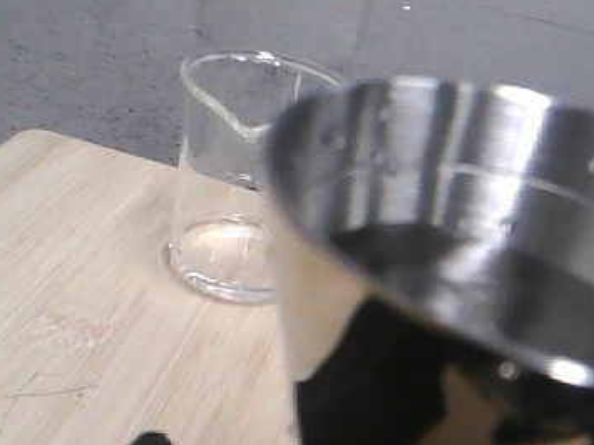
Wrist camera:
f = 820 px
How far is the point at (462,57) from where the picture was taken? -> It's roughly 56.3 centimetres from the lens.
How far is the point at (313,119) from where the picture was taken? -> It's roughly 7.5 centimetres from the lens.
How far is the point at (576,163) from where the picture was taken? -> It's roughly 8.4 centimetres from the lens.
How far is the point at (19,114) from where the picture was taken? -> It's roughly 36.4 centimetres from the lens.
